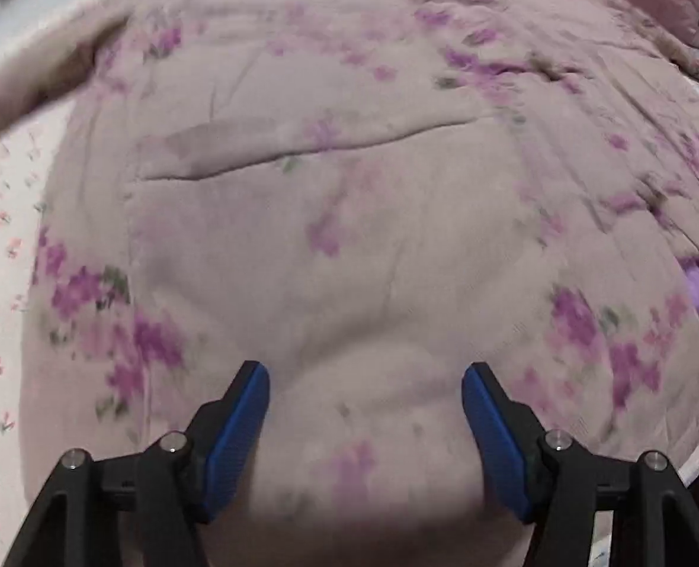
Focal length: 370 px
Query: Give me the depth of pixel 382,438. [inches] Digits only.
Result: 4.2
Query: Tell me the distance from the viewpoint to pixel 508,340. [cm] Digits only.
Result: 11.9
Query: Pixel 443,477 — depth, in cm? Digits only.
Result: 10.1
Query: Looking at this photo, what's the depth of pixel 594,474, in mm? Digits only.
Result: 58
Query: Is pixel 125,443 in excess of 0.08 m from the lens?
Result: yes
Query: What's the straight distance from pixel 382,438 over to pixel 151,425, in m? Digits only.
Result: 0.079
